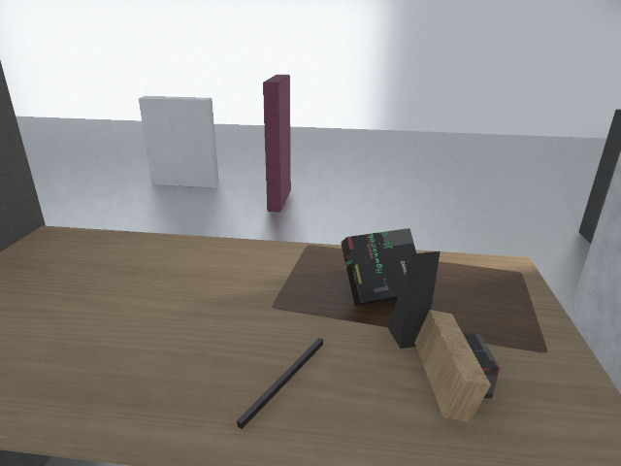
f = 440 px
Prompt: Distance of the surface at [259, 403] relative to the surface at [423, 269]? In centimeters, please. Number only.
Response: 32.6

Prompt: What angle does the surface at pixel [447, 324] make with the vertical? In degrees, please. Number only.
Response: 76

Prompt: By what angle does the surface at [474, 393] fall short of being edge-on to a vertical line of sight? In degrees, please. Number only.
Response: 0

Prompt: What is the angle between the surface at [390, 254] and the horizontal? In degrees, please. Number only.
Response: 49

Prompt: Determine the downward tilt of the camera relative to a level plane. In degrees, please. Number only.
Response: 26

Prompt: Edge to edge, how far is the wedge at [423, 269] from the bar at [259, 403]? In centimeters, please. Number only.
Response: 12.9

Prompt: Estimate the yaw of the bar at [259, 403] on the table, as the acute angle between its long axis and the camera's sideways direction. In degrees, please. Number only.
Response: 57

